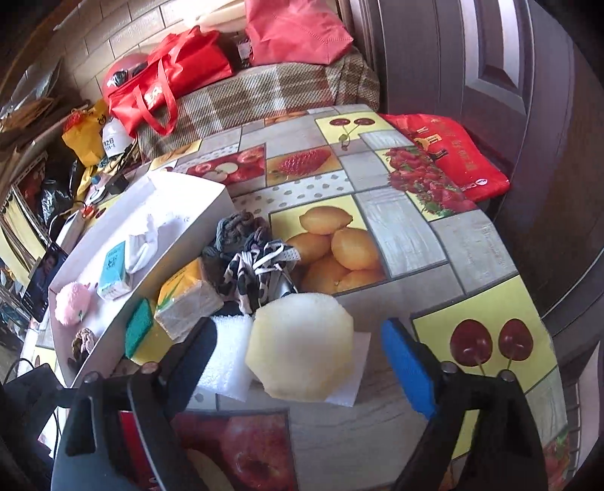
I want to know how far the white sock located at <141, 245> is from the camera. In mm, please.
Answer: 224 mm
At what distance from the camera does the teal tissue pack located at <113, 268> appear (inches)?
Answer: 8.5 in
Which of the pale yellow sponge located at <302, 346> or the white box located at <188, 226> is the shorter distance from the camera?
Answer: the pale yellow sponge
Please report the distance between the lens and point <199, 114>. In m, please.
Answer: 0.527 m
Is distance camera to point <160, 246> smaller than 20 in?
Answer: yes
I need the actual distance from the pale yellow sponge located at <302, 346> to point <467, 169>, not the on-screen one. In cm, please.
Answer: 53.7 cm
